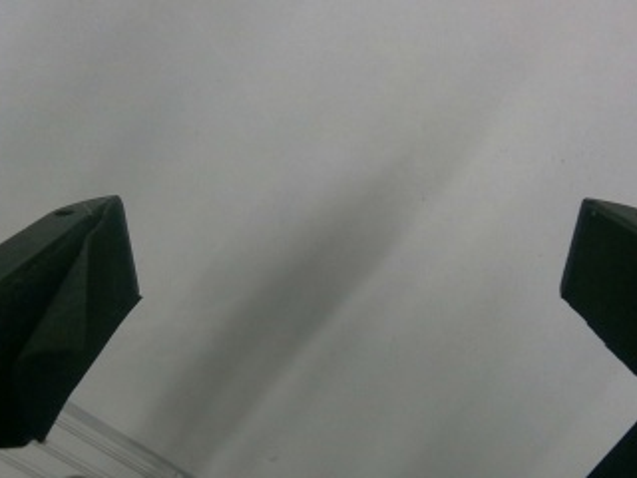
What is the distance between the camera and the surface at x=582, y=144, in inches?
6
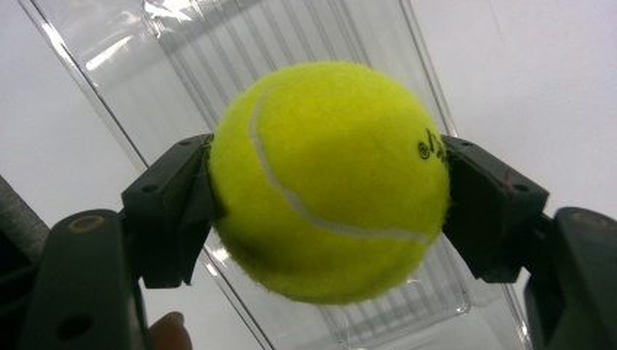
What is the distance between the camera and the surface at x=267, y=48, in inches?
6
